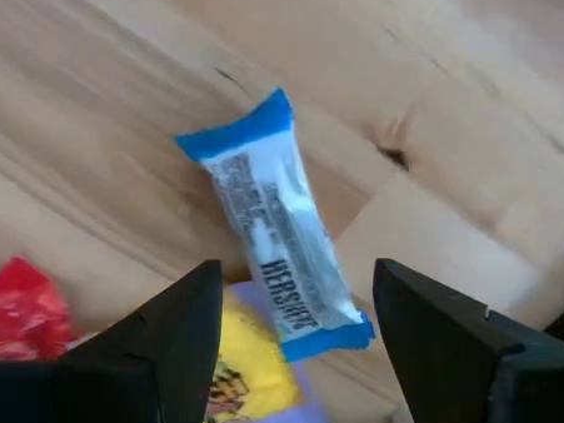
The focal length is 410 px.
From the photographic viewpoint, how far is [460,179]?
13.3cm

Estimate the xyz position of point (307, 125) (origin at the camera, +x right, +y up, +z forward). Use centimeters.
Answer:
(0.8, 2.6, 12.5)

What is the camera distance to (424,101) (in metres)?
0.124

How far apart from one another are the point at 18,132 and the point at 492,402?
13.8 cm

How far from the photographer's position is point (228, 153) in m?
0.112

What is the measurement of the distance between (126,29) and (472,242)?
129mm

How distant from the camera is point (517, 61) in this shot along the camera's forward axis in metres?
0.121

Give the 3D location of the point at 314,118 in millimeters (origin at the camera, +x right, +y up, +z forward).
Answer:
(10, 29, 124)

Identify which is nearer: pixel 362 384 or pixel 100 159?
pixel 100 159

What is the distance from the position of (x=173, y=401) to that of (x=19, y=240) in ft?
0.331

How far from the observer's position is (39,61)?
11.5 cm

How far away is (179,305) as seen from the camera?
75mm

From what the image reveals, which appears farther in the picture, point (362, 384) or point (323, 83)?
point (362, 384)

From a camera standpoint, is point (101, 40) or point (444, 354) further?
point (101, 40)

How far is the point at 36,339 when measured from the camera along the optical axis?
0.131 m

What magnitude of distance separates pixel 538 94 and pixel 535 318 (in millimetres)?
81

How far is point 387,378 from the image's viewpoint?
15.9 cm
